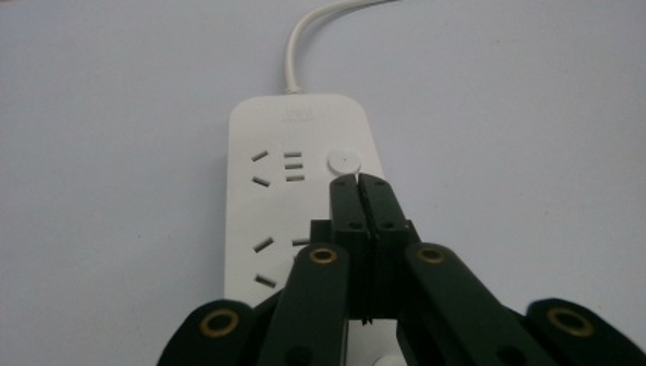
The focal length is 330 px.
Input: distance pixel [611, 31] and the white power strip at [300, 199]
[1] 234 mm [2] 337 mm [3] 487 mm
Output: [2] 337 mm
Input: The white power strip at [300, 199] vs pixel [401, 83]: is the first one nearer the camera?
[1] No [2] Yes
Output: [2] Yes
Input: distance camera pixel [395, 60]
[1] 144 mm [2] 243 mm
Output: [2] 243 mm
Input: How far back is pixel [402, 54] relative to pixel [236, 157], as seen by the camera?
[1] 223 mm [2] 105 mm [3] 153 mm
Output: [2] 105 mm
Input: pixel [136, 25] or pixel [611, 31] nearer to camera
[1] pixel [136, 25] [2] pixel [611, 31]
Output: [1] pixel [136, 25]
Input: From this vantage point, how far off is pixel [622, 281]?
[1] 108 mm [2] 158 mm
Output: [2] 158 mm
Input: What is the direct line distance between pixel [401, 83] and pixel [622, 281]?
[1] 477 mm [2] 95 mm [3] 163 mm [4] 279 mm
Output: [3] 163 mm
